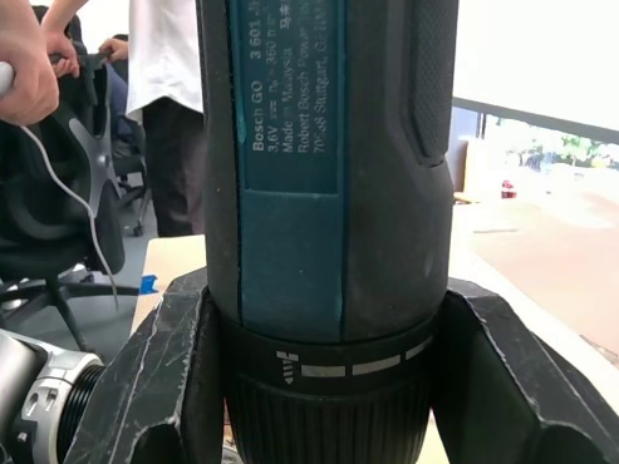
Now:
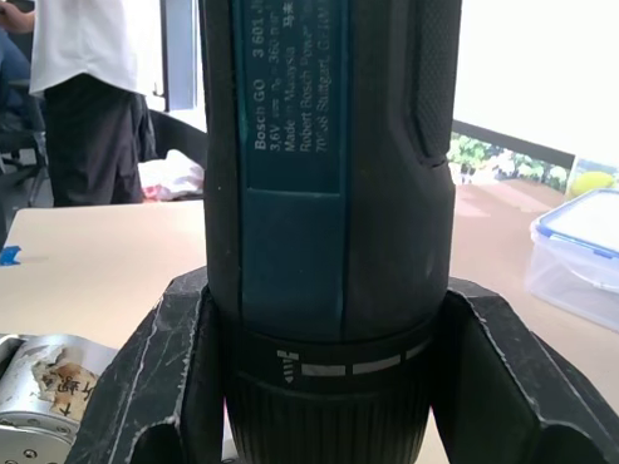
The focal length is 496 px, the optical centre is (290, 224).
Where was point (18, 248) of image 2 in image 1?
[154, 277]
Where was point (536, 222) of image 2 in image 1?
out of view
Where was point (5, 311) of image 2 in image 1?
hidden
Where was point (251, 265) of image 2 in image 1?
on the gripper
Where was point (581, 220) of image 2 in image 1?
out of view
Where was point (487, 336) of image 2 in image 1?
on the gripper
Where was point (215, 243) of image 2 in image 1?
on the gripper
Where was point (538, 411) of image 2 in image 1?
on the gripper
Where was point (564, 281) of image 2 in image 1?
out of view
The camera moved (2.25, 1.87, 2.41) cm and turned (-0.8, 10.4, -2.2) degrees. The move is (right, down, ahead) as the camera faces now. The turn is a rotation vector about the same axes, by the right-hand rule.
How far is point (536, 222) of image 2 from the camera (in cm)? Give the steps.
In image 1: out of view, so can't triangulate
Estimated depth ~ 48.3 cm
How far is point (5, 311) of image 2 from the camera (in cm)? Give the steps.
In image 1: hidden, so can't triangulate
Estimated depth ~ 39.4 cm
